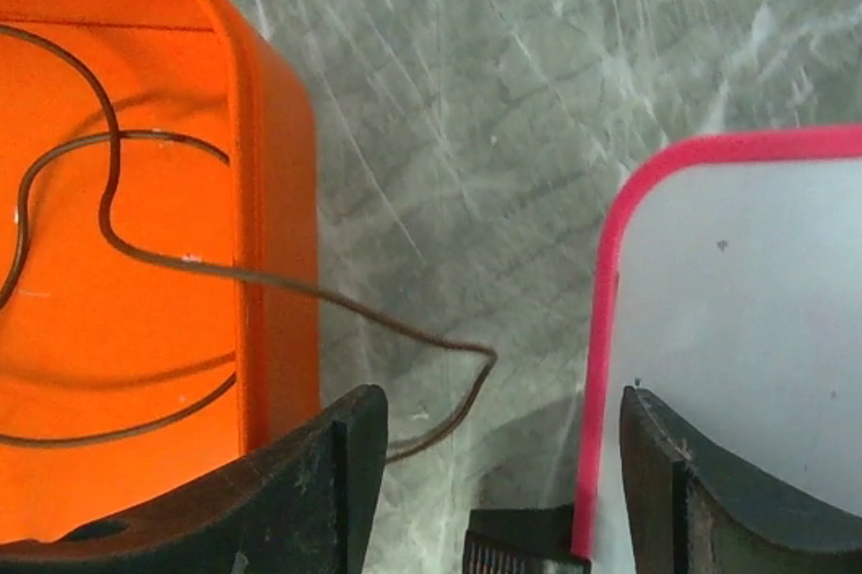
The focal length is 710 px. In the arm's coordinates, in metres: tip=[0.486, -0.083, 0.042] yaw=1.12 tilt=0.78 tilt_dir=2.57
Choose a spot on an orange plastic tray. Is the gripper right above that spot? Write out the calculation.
Orange plastic tray: at (117, 338)
Where the gripper would land: (491, 373)
Error right in the picture ≈ -0.090 m
Error up in the picture ≈ 0.011 m
Picture right, in the arm's axes = (cos(yaw), sin(yaw)) = (cos(1.12), sin(1.12)) = (0.436, 0.900)
Picture up, in the arm's axes = (-sin(yaw), cos(yaw)) = (-0.900, 0.436)
Move = error right × picture right + error up × picture up = -0.090 × (0.436, 0.900) + 0.011 × (-0.900, 0.436) = (-0.049, -0.076) m
Target = tip + move = (0.486, -0.083) + (-0.049, -0.076) = (0.437, -0.159) m
Length of the move = √((-0.049)² + (-0.076)²) = 0.090 m
Lined up (within 0.02 m)? 0.090 ≥ 0.02, so no
